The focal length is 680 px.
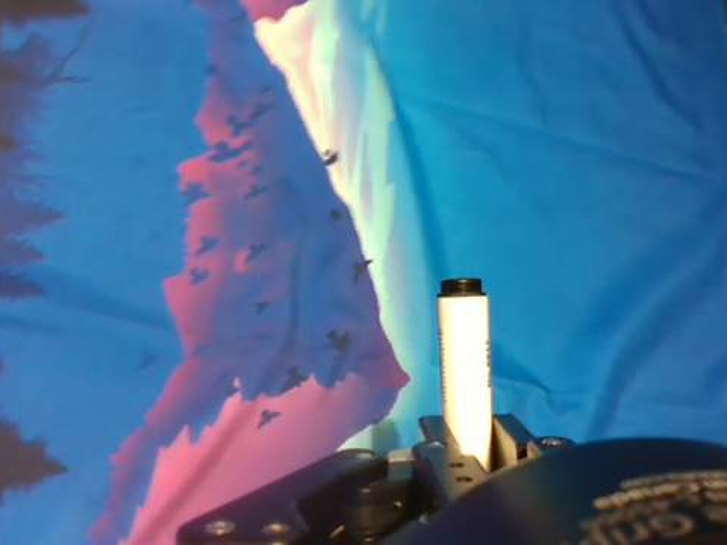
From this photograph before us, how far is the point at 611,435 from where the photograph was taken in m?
0.439

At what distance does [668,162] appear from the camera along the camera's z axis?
56.9 cm

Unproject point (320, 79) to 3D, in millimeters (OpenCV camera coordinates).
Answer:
(-30, -133, 472)

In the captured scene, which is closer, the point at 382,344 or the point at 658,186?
the point at 382,344

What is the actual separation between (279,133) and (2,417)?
23.1 cm

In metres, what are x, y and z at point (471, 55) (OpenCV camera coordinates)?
(0.085, -0.170, 0.538)

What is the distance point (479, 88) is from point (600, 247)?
151 mm

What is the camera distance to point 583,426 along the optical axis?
43.3 centimetres

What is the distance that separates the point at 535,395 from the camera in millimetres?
429

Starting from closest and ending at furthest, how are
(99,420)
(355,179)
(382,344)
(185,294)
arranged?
(99,420)
(185,294)
(382,344)
(355,179)

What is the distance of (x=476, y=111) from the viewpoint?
0.516 meters

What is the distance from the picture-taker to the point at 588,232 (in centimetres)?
50.7

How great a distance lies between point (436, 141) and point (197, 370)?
23.9cm

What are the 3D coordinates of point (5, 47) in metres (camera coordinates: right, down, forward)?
(-0.210, -0.132, 0.401)

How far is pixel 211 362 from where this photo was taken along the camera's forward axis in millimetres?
364

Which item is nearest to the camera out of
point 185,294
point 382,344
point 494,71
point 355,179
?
point 185,294

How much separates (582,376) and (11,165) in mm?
365

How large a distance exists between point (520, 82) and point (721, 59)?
23.1cm

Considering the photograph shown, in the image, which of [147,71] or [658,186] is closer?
[147,71]

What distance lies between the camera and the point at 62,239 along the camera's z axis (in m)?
0.366

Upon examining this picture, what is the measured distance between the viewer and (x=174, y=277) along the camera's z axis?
0.378 m

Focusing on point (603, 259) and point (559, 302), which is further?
point (603, 259)

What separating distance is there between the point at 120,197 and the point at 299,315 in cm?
12.1
